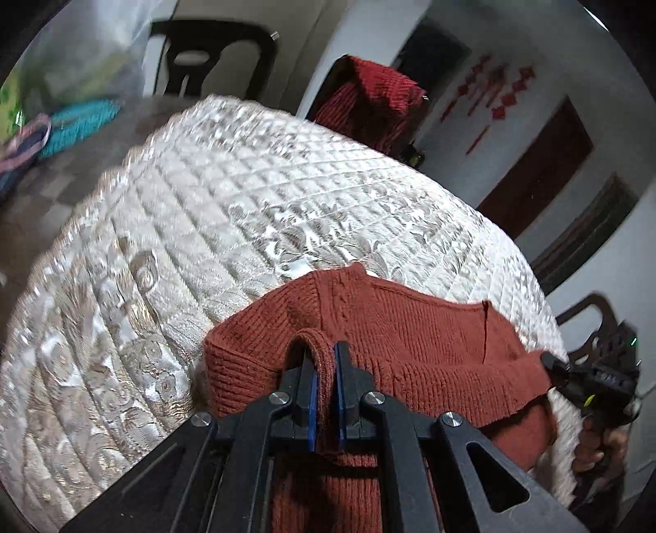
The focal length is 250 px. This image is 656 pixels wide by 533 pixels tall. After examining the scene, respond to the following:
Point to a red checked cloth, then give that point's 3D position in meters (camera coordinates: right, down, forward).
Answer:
(369, 103), at (0.154, -0.606, 0.690)

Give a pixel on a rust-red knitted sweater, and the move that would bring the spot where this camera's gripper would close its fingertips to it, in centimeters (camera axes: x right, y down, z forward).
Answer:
(410, 332), offset (6.9, 0.6, 6.0)

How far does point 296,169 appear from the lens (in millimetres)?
274

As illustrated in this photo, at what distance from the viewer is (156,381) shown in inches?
4.11

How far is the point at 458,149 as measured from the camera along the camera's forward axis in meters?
2.199

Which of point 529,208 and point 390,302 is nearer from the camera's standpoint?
point 390,302

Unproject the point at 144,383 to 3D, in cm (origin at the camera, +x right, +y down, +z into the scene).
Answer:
(-9.5, 5.4, 10.0)

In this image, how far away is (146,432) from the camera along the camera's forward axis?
8.6 centimetres

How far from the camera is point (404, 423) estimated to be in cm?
6.4

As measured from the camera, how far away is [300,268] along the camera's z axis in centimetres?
19.1

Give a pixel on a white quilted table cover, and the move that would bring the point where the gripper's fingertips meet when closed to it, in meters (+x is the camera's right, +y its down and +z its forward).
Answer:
[246,213], offset (-0.066, -0.093, 0.073)

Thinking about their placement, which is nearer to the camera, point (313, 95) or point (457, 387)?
point (457, 387)

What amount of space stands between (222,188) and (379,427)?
8.81 inches

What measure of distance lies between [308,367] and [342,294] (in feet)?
0.276

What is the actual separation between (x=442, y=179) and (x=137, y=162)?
9.575 ft

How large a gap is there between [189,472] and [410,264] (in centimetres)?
25.5

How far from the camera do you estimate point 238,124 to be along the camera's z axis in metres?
0.299

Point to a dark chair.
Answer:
(213, 53)

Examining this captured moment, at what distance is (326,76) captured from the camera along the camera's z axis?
2.298ft

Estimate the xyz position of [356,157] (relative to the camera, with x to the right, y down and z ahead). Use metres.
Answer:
(0.053, -0.204, 0.377)
